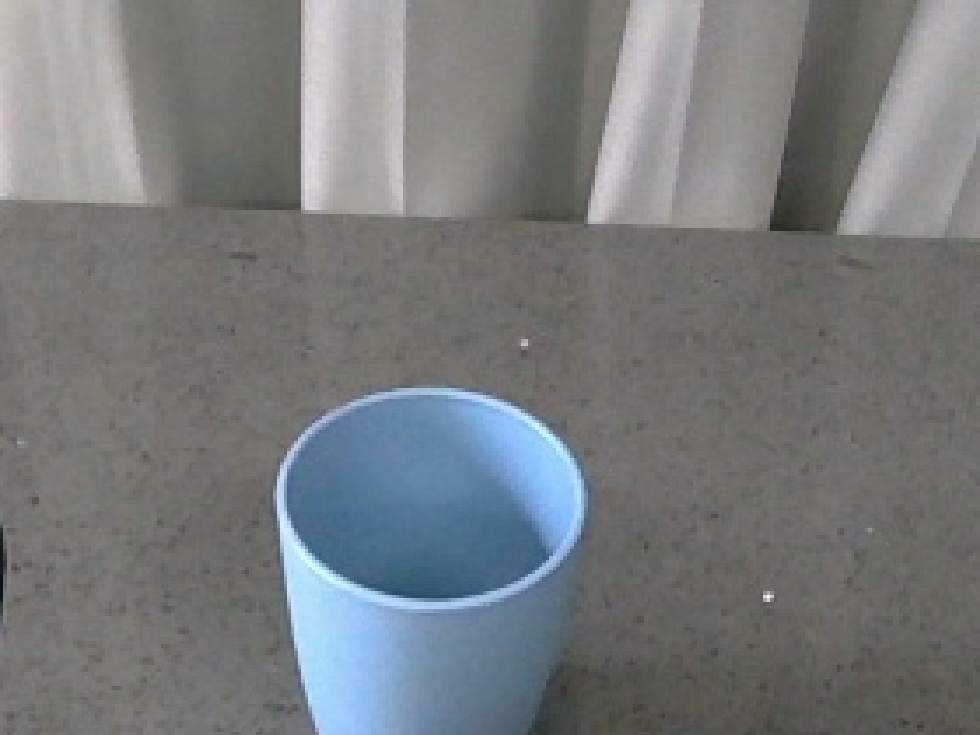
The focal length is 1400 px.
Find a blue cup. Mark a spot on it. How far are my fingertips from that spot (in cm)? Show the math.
Where the fingertips would meet: at (562, 525), depth ≈ 10.2 cm
Blue cup: at (428, 505), depth ≈ 40.0 cm
Ahead = object depth - fingertip depth = 40.0 - 10.2 = 29.8 cm
Right of the fingertips ≈ -1.2 cm
Down from the fingertips ≈ 5.7 cm
Straight-line distance = sqrt(ahead^2 + right^2 + down^2) = sqrt(29.8^2 + (-1.2)^2 + 5.7^2) = 30.4 cm
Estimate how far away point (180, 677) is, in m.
0.43
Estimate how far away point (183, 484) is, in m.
0.50
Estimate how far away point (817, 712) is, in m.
0.42
